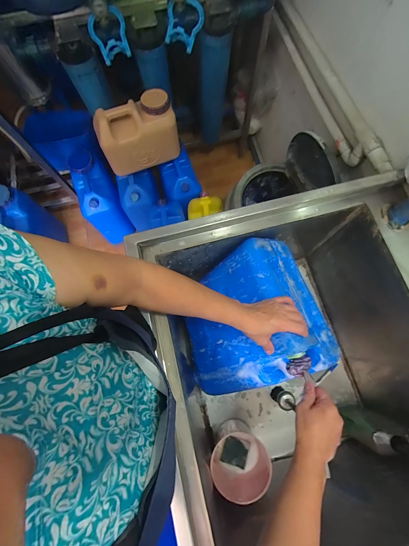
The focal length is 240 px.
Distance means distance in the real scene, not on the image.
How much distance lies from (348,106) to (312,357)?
0.911 m

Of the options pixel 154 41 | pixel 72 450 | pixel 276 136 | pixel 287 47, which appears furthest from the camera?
pixel 276 136

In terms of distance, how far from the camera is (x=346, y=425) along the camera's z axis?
708 mm

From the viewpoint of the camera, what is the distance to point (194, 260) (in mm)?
641

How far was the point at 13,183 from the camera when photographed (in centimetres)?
146.2

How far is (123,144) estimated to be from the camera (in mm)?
975

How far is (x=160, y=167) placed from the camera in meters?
1.167

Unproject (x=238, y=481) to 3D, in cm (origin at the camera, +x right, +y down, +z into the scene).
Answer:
(9.6, 58.6, 66.7)

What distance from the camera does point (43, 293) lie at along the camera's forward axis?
0.695ft

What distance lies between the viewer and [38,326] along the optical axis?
0.612 feet

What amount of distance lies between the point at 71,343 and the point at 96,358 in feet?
0.085

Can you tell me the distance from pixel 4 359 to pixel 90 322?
0.079 meters

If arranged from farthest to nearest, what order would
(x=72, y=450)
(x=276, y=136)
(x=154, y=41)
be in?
(x=276, y=136)
(x=154, y=41)
(x=72, y=450)

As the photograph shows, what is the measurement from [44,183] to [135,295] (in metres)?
1.502

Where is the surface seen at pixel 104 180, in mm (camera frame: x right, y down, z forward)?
(-505, -463, 1193)

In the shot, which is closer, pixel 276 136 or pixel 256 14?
pixel 256 14

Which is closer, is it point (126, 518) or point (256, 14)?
point (126, 518)

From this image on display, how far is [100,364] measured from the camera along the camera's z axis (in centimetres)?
21.8

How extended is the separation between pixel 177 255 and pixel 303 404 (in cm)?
39.5

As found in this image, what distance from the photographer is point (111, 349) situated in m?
0.240

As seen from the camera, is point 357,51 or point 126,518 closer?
point 126,518

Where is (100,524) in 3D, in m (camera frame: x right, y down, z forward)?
(-0.076, 0.184, 0.173)

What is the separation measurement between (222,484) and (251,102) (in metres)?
1.631
